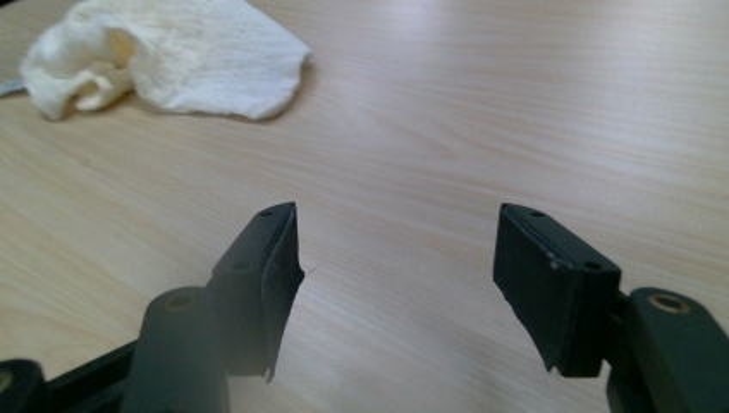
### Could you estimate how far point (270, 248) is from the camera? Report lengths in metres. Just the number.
0.078

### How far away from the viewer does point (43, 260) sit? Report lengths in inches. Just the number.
7.0

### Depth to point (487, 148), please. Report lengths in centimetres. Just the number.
19.0

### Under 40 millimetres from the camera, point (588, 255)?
No

